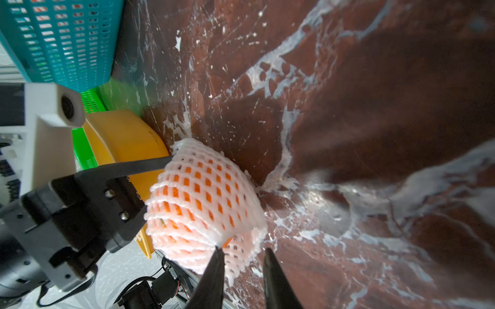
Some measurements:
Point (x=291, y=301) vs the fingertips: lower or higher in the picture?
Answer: Lower.
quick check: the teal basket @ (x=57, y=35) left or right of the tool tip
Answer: Left.
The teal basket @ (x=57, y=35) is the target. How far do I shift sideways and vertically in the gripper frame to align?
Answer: Left 192mm / up 111mm.
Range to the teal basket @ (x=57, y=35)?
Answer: 179mm.
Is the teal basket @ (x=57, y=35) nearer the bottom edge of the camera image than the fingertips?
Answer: No.
